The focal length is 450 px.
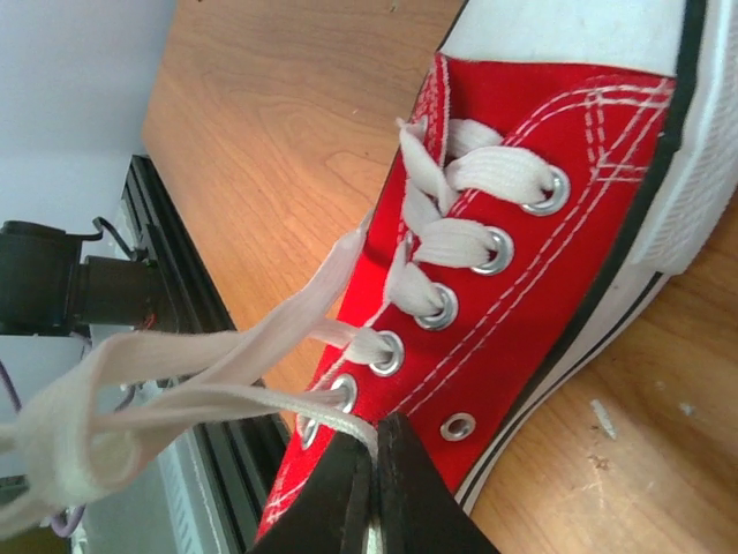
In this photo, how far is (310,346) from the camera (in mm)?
226

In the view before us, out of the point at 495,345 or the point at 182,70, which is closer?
the point at 495,345

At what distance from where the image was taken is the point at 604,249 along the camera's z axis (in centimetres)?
8.8

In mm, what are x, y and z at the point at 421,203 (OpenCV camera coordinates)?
(13, -18, 112)

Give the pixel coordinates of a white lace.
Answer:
(173, 369)

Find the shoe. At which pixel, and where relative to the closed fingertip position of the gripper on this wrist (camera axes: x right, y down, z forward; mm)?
[577, 196], offset (39, -49, -10)

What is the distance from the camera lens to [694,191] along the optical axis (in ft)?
0.272

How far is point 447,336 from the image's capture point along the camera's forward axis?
0.095m

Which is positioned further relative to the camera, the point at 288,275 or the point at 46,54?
the point at 46,54

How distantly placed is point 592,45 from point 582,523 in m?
0.114

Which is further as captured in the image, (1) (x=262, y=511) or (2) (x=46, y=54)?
(2) (x=46, y=54)

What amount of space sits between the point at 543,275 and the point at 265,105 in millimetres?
264

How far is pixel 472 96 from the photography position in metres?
0.111

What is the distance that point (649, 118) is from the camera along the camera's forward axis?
80 mm

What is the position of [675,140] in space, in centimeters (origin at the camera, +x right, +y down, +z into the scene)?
(5.4, -2.4, 7.9)

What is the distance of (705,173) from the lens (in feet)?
0.267

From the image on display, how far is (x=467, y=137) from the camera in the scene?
0.111m

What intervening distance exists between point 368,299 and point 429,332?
0.052 meters

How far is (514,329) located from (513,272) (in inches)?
0.49
